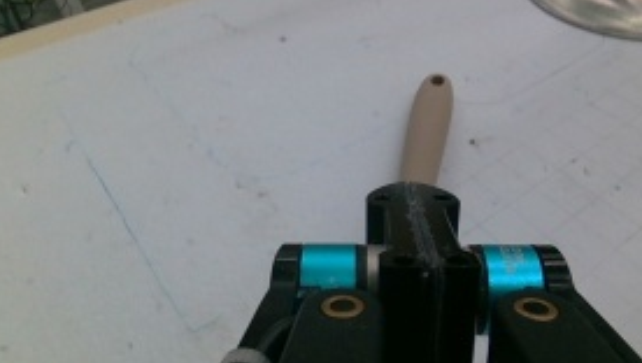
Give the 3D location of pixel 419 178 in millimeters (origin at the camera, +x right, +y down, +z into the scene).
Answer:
(47, -1, 238)

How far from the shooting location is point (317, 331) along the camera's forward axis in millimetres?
64

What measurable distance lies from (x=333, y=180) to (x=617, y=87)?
0.613 ft

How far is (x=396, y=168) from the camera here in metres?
0.256

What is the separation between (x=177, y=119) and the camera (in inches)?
11.55

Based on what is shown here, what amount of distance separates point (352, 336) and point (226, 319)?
149 millimetres

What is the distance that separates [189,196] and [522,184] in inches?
6.42

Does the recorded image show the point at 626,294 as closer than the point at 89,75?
Yes

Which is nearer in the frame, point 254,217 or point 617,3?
point 254,217

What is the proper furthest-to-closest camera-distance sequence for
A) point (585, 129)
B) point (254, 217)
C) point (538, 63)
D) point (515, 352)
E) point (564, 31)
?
1. point (564, 31)
2. point (538, 63)
3. point (585, 129)
4. point (254, 217)
5. point (515, 352)

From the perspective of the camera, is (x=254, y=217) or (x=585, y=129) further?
(x=585, y=129)

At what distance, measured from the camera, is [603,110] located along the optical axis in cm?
28.0

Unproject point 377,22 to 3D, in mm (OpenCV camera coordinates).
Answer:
(41, -113, 360)

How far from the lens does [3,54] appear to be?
35.4cm

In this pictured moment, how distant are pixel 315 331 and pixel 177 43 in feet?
1.066

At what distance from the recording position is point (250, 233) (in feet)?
0.761

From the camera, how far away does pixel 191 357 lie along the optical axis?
192 mm

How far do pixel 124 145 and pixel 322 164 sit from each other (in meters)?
0.108

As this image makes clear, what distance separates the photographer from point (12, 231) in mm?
241

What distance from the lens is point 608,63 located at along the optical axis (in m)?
0.312

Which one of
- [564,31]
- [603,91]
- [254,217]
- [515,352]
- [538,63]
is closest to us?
[515,352]

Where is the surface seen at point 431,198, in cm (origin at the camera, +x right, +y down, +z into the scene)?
(2.1, 0.3, 9.3)
